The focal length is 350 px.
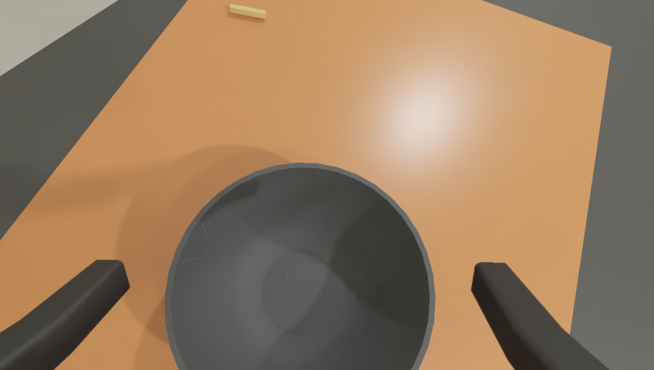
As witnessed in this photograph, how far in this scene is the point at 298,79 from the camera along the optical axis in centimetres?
28.2

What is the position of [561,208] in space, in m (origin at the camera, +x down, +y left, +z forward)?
(0.017, -0.174, 0.258)

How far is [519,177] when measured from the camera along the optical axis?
264 millimetres

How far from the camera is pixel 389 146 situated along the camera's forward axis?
26.6cm

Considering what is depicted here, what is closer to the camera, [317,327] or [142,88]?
[317,327]

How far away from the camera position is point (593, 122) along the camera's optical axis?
0.29 m

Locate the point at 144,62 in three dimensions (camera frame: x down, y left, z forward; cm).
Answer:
(-9.8, 14.6, 27.8)

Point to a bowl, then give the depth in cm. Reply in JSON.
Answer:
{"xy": [300, 277], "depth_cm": 22.4}

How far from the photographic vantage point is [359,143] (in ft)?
0.87

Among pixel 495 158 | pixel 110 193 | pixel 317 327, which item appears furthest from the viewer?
pixel 495 158

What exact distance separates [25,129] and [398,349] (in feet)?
0.96

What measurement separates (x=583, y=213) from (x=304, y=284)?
21.2 cm

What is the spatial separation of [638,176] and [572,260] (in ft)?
0.32

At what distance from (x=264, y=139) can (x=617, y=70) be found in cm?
31.5

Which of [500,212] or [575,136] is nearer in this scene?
[500,212]

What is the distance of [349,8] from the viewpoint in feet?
1.02

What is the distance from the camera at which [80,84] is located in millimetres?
268

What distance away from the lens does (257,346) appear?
0.20m
